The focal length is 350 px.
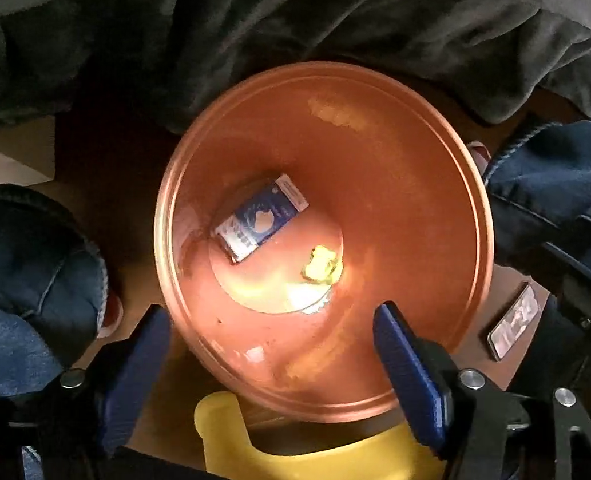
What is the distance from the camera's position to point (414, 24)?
0.619 feet

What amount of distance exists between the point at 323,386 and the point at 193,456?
0.351 meters

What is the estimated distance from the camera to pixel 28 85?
0.507ft

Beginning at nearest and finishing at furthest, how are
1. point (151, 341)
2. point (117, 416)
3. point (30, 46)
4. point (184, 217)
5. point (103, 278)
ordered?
point (117, 416) < point (151, 341) < point (30, 46) < point (184, 217) < point (103, 278)

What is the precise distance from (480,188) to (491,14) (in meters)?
0.128

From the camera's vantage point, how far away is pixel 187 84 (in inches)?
7.24

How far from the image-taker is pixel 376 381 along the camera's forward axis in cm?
24.7

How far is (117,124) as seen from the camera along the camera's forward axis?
43.0 centimetres

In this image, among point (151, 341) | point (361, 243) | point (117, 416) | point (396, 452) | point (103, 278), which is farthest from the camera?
point (361, 243)

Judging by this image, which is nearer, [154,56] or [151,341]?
[151,341]

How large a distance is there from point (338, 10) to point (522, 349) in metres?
0.742

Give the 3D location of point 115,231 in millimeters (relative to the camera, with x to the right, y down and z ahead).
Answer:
(-241, -9, 430)

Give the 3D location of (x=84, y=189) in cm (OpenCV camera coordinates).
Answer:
(-28.8, -6.7, 41.8)

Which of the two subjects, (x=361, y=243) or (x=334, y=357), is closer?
(x=334, y=357)

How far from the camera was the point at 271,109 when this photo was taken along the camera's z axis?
241mm

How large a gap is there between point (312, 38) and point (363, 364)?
24.7 cm

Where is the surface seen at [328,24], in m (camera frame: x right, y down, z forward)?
(0.021, -0.126, 0.179)

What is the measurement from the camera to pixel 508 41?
0.651 feet

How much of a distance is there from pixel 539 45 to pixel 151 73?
265mm

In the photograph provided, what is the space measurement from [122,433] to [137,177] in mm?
426

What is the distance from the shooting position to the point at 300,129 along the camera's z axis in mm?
288

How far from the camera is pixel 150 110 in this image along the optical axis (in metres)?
0.208
